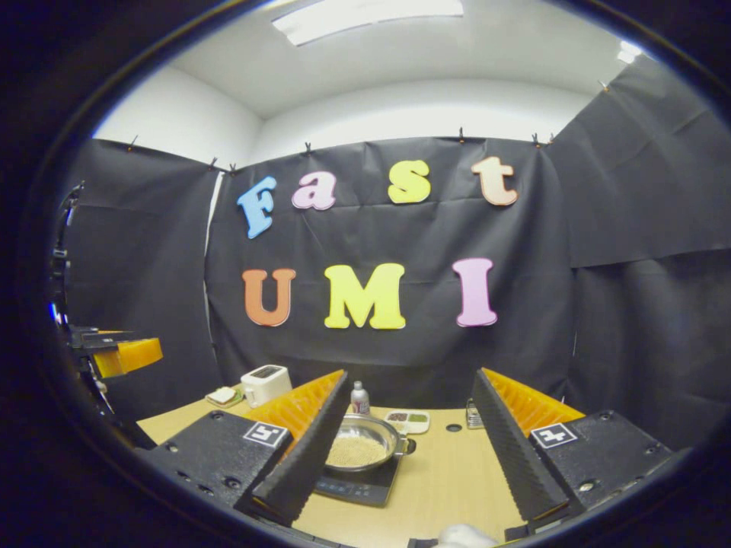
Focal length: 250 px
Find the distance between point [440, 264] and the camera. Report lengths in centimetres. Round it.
50 cm
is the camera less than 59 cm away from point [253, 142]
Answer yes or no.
No
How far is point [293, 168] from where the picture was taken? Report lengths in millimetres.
662 mm
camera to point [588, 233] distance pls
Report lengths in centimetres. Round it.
33 cm
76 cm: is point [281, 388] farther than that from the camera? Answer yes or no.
No
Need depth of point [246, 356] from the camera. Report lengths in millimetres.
636 mm
